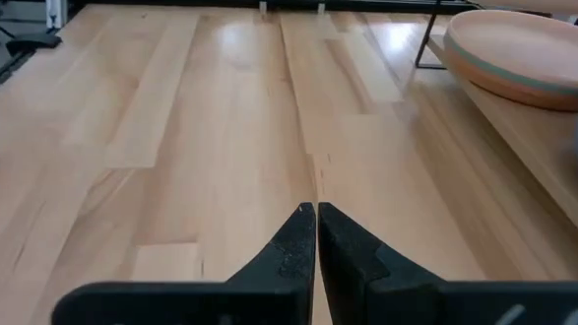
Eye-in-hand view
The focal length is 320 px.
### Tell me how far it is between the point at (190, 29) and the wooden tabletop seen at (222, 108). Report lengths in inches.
Close to 8.7in.

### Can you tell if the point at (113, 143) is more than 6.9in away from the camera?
yes

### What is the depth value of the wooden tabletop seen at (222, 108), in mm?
The depth is 345mm.

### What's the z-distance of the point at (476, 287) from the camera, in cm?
It's 3.6cm away.

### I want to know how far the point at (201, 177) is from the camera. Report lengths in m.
0.272m or so.

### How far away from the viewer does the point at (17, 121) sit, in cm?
30.5cm from the camera.

